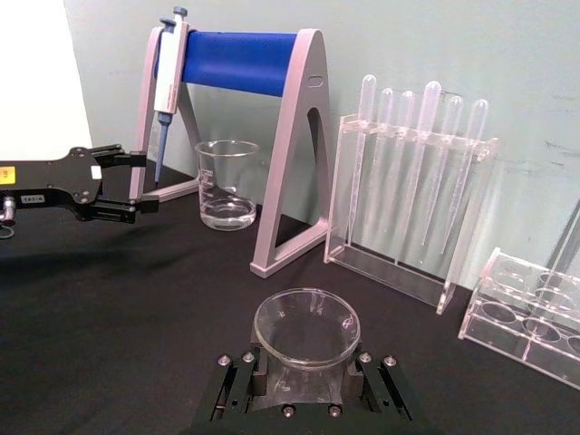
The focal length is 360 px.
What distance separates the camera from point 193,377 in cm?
29.9

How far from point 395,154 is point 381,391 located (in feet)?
1.136

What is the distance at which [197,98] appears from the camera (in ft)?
2.162

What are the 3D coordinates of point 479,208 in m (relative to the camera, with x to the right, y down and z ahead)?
(0.204, -0.010, 0.376)

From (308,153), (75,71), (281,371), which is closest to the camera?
(281,371)

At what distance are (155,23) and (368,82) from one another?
0.504 m

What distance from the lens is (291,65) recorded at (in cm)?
37.6

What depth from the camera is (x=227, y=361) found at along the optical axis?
0.139 meters

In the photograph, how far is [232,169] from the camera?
0.495m

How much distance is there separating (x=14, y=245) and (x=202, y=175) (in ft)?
0.859

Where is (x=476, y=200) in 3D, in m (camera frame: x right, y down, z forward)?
(0.186, -0.017, 0.350)

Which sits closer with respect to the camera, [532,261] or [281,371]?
[281,371]

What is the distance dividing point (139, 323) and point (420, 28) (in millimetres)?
423

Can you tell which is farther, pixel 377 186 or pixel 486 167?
pixel 377 186

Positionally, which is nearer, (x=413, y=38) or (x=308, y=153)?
(x=413, y=38)

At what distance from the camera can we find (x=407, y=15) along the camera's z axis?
0.383 metres

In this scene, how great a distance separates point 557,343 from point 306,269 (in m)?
0.265

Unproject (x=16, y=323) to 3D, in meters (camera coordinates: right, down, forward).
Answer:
(-0.262, 0.102, 0.342)

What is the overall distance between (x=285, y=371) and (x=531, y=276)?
0.351 metres

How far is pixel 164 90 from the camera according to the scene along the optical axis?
1.587 ft

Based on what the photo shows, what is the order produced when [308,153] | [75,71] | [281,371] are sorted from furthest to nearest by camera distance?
1. [75,71]
2. [308,153]
3. [281,371]

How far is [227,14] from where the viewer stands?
55.0 cm

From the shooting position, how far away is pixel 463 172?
0.388m
